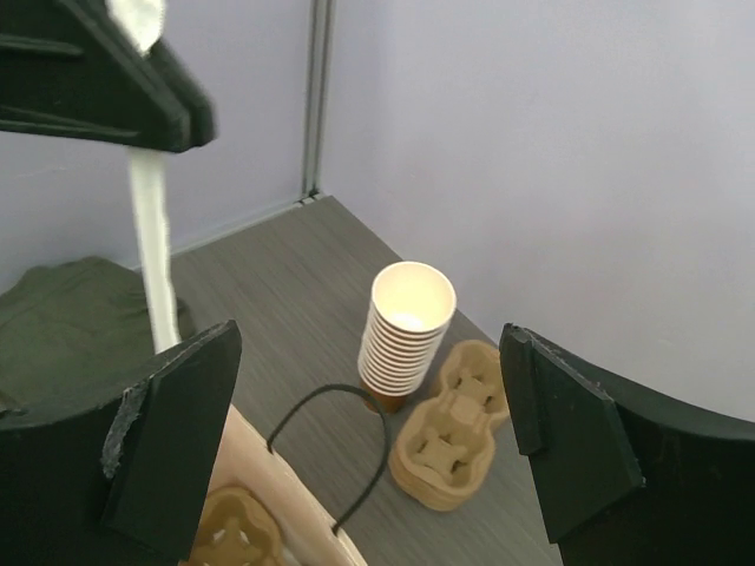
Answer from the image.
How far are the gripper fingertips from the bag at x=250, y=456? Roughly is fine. About 0.30 m.
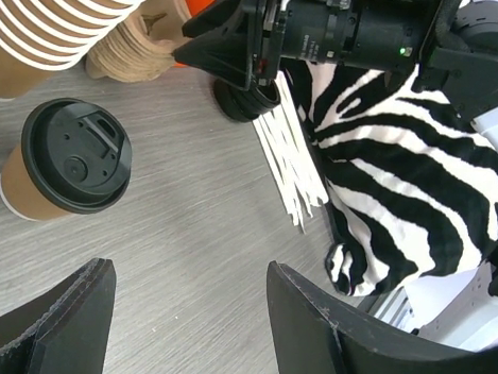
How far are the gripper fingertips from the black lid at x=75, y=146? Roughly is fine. About 0.19 m.
